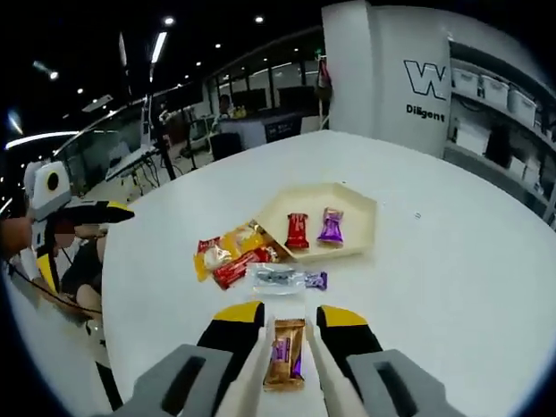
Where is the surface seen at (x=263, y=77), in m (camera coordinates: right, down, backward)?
(-0.394, -3.158, -3.729)

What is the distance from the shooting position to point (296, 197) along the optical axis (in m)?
0.395

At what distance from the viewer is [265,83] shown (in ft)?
12.436

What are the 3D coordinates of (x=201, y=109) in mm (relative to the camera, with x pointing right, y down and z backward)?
(-2305, -2986, -4771)

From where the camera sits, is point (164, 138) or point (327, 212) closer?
point (327, 212)

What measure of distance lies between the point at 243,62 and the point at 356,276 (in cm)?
542.8

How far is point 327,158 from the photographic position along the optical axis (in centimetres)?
61.9

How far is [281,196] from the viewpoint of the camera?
38.1 centimetres

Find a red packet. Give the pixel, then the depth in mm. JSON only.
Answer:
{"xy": [299, 230], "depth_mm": 296}

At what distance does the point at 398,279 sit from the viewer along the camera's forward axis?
0.689ft

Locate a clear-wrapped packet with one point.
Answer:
[286, 280]

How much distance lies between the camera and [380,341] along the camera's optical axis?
0.147 meters

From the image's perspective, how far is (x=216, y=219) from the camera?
0.386 m

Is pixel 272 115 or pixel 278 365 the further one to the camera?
pixel 272 115

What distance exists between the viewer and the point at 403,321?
15.8cm

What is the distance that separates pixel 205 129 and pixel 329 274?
520.1 cm

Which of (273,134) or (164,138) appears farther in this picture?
(273,134)

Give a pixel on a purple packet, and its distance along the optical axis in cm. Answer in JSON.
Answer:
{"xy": [331, 227], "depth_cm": 28.9}

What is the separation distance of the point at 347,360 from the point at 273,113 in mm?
2756

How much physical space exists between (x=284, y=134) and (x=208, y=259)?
2276 mm
